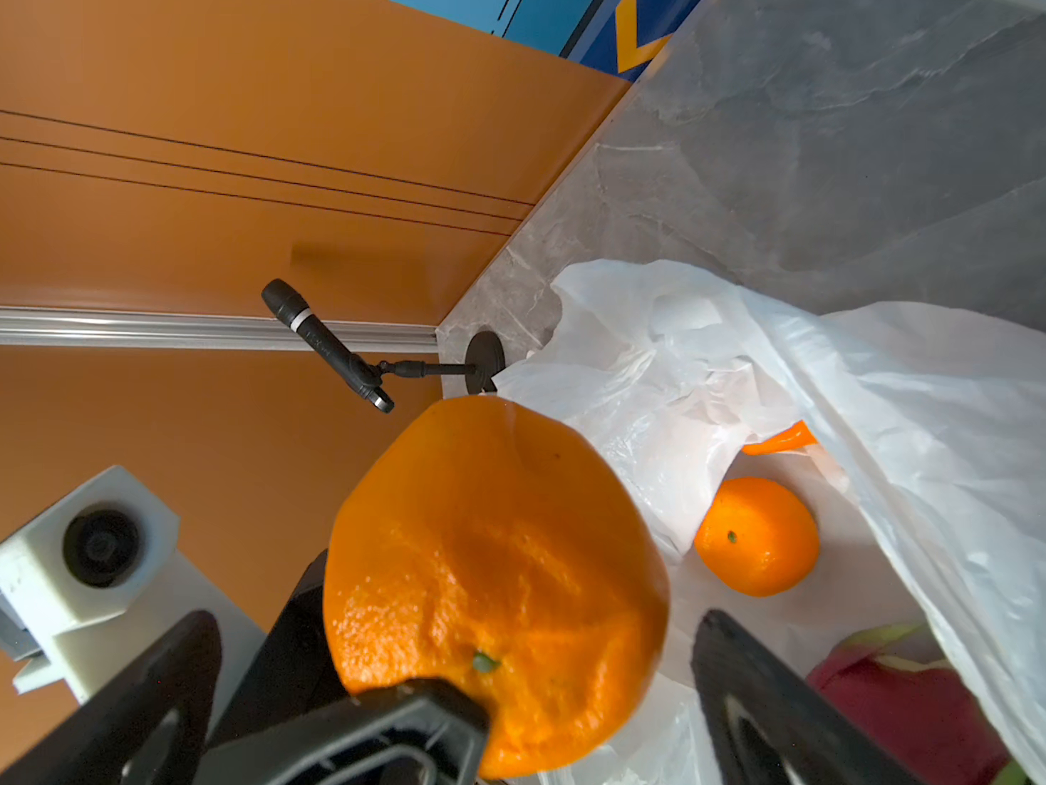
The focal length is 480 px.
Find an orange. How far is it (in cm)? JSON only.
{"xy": [496, 582], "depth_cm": 9.0}
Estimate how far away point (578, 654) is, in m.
0.089
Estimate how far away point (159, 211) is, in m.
0.596
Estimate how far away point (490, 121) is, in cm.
54.4
